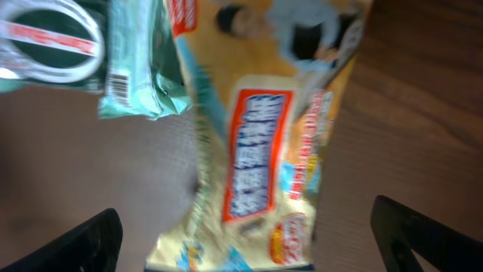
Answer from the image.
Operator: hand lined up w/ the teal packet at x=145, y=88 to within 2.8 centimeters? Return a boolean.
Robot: False
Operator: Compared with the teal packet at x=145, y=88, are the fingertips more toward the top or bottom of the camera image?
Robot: Bottom
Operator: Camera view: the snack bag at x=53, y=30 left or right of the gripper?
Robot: Left
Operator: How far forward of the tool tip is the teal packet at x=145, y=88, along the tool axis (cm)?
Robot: 7.9 centimeters
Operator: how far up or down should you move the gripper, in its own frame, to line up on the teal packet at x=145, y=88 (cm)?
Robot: Up: 3.4 centimeters
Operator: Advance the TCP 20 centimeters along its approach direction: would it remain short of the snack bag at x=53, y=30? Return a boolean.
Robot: False
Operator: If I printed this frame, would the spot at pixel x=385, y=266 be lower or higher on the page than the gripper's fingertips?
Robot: Lower
